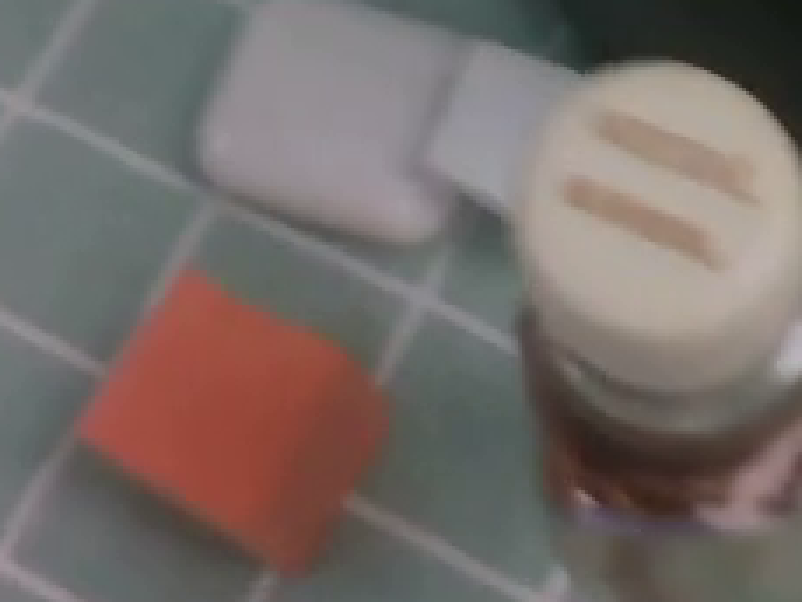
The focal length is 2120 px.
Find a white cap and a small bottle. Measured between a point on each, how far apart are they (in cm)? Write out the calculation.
White cap: pixel (670, 225), depth ~ 20.4 cm
Small bottle: pixel (733, 449), depth ~ 22.8 cm
Difference in the image plane ~ 2.6 cm
Depth difference = 22.8 - 20.4 = 2.4 cm
Distance = sqrt(difference in the image plane**2 + depth difference**2) = sqrt(2.6**2 + 2.4**2) = 3.5 cm
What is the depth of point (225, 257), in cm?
37.3
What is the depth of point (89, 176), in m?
0.382
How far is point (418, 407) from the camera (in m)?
0.359
